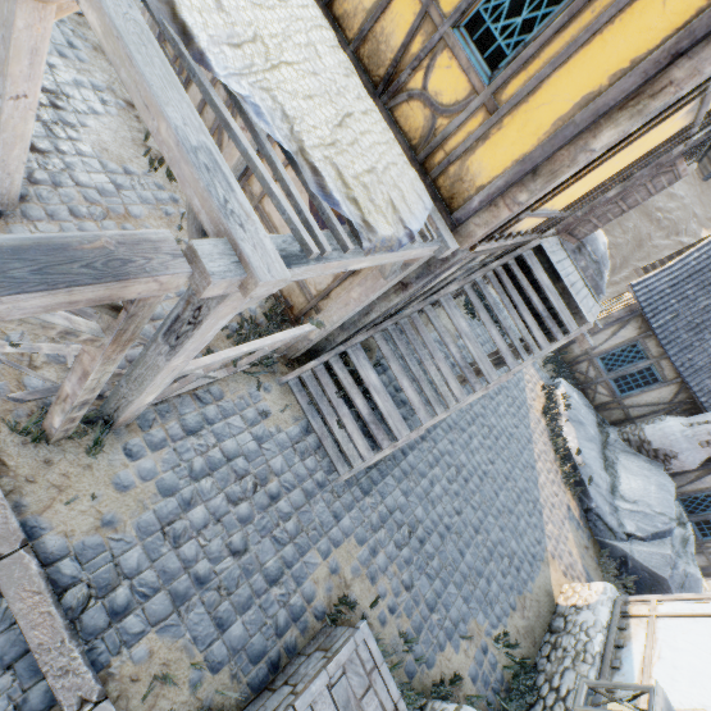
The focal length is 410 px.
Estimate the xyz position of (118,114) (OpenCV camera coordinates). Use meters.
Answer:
(-3.59, -3.62, 6.22)

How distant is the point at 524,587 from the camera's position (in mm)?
7918

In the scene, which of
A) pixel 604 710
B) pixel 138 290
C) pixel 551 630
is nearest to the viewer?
pixel 138 290

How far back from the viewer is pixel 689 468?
12.7 m

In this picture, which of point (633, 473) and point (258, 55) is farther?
point (633, 473)

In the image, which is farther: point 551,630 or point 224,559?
point 551,630

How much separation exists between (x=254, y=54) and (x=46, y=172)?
3504 millimetres

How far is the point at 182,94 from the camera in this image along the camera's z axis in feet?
8.48

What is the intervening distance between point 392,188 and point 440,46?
1750mm

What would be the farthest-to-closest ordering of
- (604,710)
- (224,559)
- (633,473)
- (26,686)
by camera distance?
1. (633,473)
2. (224,559)
3. (26,686)
4. (604,710)

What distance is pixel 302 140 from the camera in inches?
126

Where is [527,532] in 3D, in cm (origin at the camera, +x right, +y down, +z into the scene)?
(369, 384, 884)

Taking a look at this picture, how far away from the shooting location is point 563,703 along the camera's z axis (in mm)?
6106

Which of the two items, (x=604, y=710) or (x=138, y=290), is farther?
(x=604, y=710)

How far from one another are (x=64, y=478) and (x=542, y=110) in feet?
18.8

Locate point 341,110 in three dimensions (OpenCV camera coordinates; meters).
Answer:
(-0.14, -2.24, 3.86)

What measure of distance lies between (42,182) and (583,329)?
8191mm

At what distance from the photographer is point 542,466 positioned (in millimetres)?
10711

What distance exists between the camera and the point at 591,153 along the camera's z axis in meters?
3.95

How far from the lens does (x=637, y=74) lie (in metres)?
3.60

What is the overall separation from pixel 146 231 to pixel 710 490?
56.0ft

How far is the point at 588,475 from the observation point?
37.9 feet

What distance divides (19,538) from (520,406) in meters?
11.0
